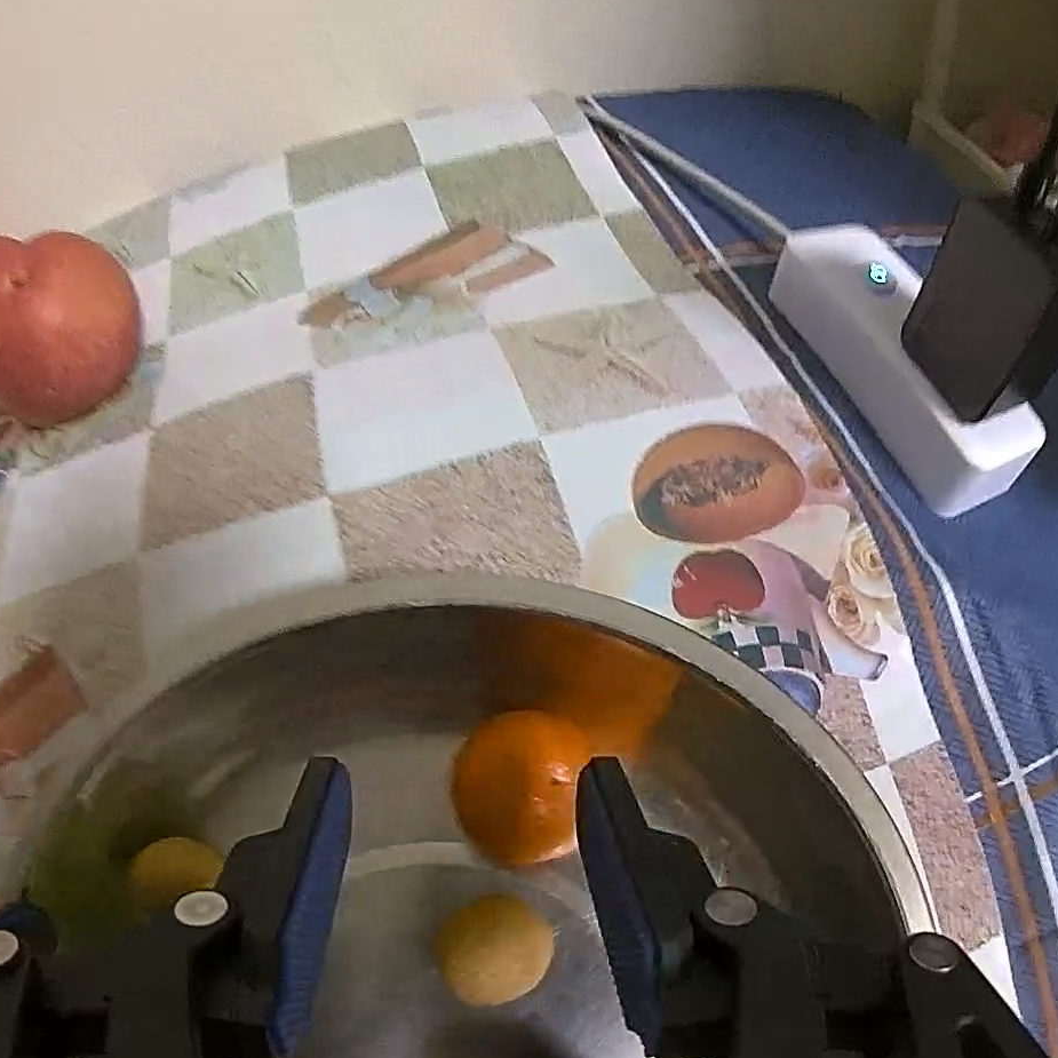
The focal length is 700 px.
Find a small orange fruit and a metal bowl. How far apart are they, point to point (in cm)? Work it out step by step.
Small orange fruit: pixel (520, 763), depth ~ 15.1 cm
Metal bowl: pixel (375, 676), depth ~ 17.5 cm
Difference in the image plane ~ 3.8 cm
Depth difference = 17.5 - 15.1 = 2.4 cm
Total distance = sqrt(difference in the image plane**2 + depth difference**2) = sqrt(3.8**2 + 2.4**2) = 4.5 cm
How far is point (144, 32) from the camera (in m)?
0.241
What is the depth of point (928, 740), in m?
0.161
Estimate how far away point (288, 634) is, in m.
0.167
